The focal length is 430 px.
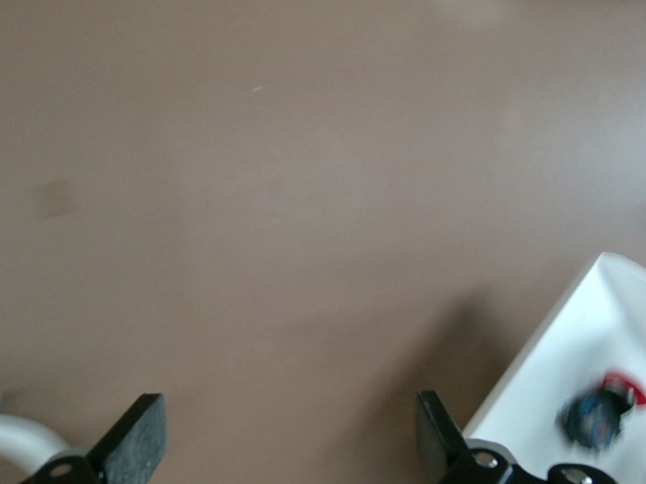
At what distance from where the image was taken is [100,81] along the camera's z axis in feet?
1.24

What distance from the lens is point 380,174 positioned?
49.1cm

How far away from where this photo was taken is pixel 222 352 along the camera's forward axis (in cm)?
40.6

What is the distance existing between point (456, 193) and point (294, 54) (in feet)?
0.84

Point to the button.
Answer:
(601,412)

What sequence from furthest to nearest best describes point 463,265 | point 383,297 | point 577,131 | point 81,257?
point 577,131 → point 463,265 → point 383,297 → point 81,257

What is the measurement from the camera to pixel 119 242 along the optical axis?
37.6 cm

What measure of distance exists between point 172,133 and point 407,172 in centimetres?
26.6

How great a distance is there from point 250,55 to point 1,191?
0.26 m

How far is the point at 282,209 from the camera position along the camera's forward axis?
44.0 centimetres

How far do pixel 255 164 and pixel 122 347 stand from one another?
21.2cm

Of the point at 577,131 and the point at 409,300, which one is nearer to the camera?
the point at 409,300

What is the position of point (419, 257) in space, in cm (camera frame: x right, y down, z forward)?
(11.4, 1.9, 50.6)

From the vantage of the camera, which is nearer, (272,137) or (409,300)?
(272,137)

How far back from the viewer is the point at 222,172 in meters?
0.42

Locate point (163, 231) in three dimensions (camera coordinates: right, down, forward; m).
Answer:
(-0.147, -0.010, 0.391)

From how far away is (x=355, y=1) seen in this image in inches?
19.35

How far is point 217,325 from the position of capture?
40.6 centimetres
